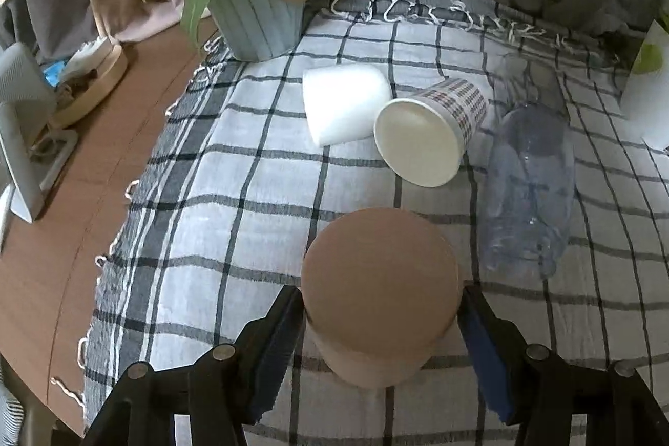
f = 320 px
the paper cup @ x=424, y=130 z-depth - 21 cm.
the white cup @ x=345, y=98 z-depth - 22 cm.
the sunflower vase @ x=259, y=24 z-depth - 28 cm.
true width of the paper cup @ x=424, y=130 - 6 cm.
the white cup @ x=345, y=98 width across - 7 cm.
